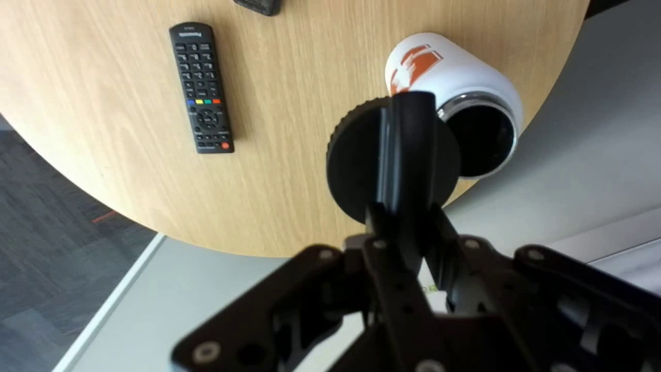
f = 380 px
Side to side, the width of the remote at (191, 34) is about 1.9 inches.
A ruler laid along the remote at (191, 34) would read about 6.1 inches.
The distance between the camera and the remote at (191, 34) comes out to 16.7 inches.
